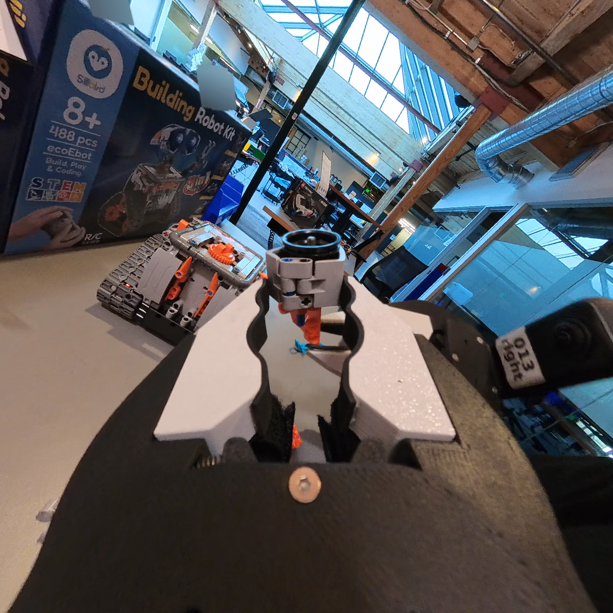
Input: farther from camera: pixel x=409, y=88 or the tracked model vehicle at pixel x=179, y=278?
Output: Pixel x=409, y=88
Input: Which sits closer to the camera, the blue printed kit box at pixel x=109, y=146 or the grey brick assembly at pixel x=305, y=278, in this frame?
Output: The grey brick assembly
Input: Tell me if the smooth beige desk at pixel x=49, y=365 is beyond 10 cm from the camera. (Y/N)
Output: Y
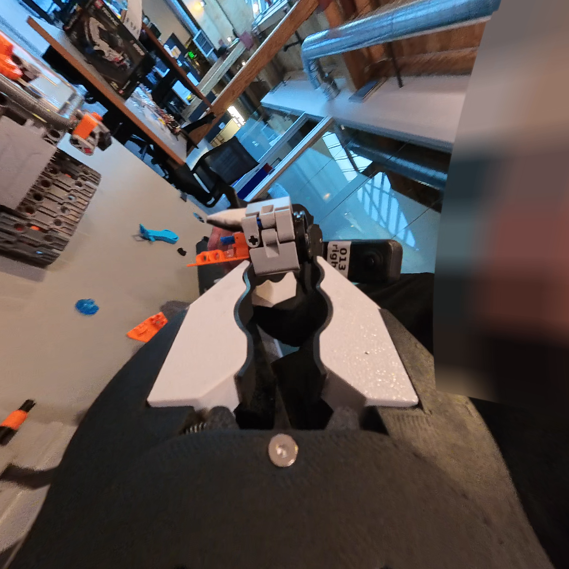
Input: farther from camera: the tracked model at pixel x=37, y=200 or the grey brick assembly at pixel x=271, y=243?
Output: The tracked model
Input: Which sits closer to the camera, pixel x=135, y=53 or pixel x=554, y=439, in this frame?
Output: Pixel x=554, y=439
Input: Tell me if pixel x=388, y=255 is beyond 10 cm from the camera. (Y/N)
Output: Y
